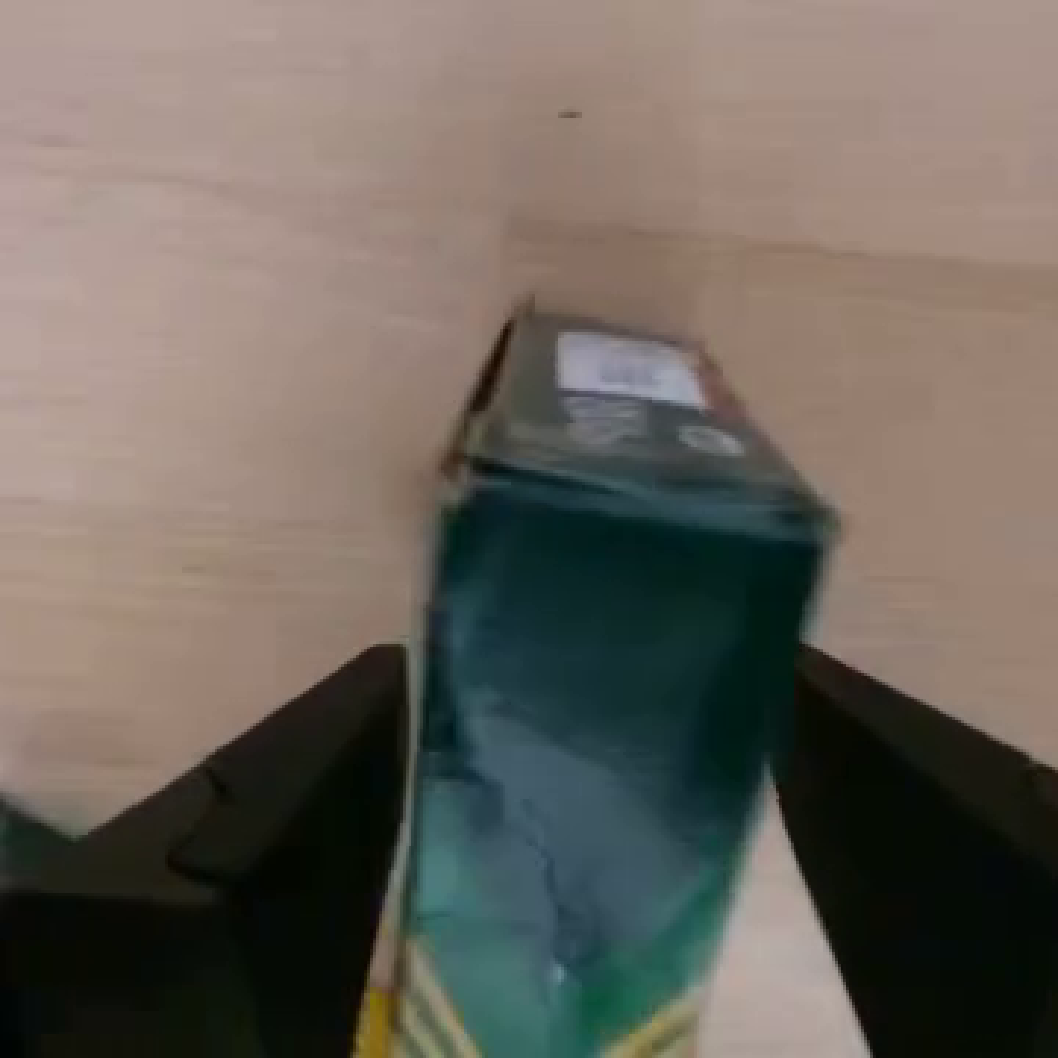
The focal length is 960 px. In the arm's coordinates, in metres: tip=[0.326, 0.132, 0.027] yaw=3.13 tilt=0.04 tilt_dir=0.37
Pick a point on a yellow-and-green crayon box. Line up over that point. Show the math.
Yellow-and-green crayon box: at (609, 703)
Going straight down, the gripper lands at: (599, 683)
Gap right in the picture ~ -0.001 m
Gap up in the picture ~ 0.019 m (measured parallel to the ground, though from here the point appears below the landing spot)
Picture right, in the arm's axes = (cos(yaw), sin(yaw)) = (cos(3.13), sin(3.13)) = (-1.000, 0.012)
Picture up, in the arm's axes = (-sin(yaw), cos(yaw)) = (-0.012, -1.000)
Move = gap right * picture right + gap up * picture up = -0.001 * (-1.000, 0.012) + 0.019 * (-0.012, -1.000) = (0.001, -0.019) m
Goal = tip + move = (0.326, 0.132) + (0.001, -0.019) = (0.327, 0.113) m
Length of the move = sqrt(0.001**2 + (-0.019)**2) = 0.019 m
Lined up before the move (within 0.02 m)? 0.019 < 0.02, so yes
